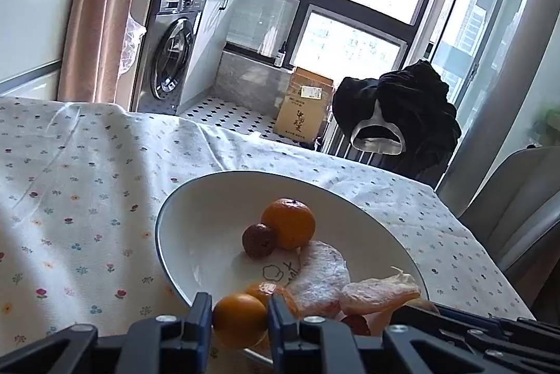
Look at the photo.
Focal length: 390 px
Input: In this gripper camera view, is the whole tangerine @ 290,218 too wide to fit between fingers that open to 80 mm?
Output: No
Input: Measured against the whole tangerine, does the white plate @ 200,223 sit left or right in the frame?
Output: Left
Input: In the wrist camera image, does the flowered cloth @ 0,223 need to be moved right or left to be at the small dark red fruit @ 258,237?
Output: Right
